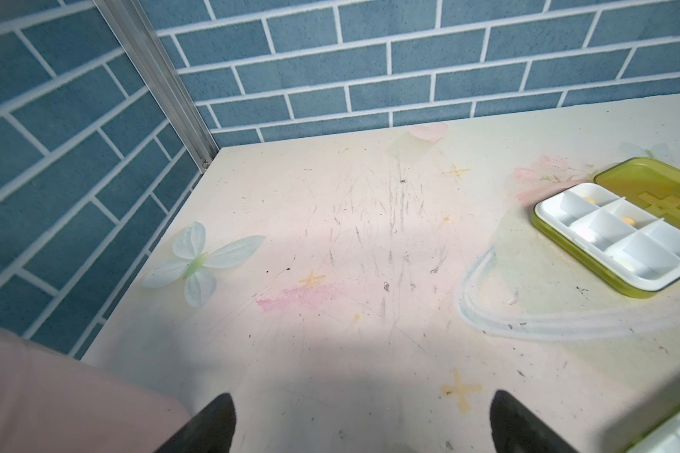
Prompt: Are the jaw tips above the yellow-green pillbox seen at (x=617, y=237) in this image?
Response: no

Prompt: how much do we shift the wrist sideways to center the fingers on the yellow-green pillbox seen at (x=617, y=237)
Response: 198 mm to the right

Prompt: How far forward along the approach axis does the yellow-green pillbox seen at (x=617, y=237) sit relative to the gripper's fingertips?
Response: approx. 120 mm

